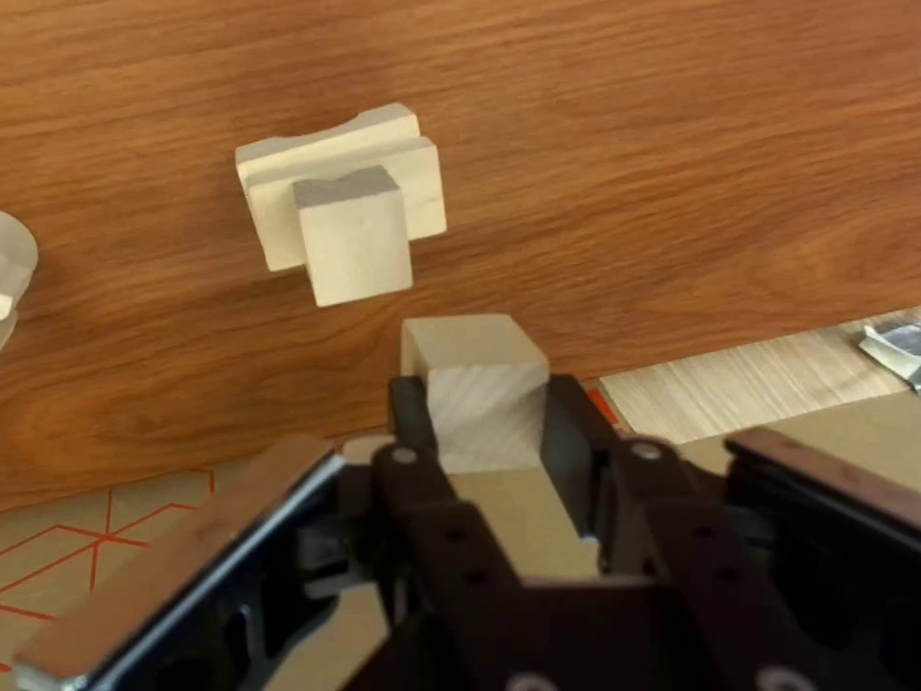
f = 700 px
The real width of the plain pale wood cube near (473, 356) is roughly 3 centimetres.
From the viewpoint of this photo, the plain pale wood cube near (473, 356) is 17 centimetres away.
